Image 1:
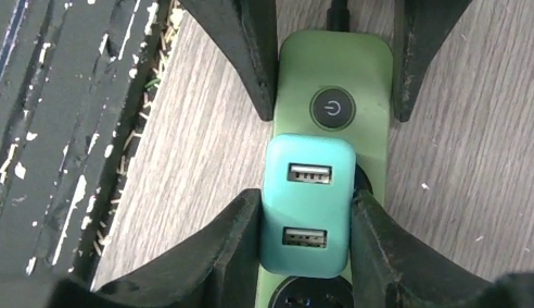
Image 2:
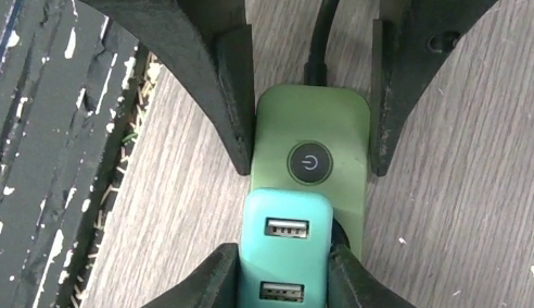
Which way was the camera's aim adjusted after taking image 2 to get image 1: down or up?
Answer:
down
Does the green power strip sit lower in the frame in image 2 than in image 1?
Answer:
yes
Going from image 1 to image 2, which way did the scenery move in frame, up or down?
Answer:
down
